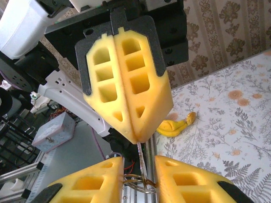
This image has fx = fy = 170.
**I need to line up with the banana @ (175, 125). How far sideways? Measure in m. Answer in JSON. Positive means left.**
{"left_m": -0.113}

**I need the approach-axis distance from the fingertips to the banana @ (175, 125). Measure in m. Answer in JSON.**
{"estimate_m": 0.329}

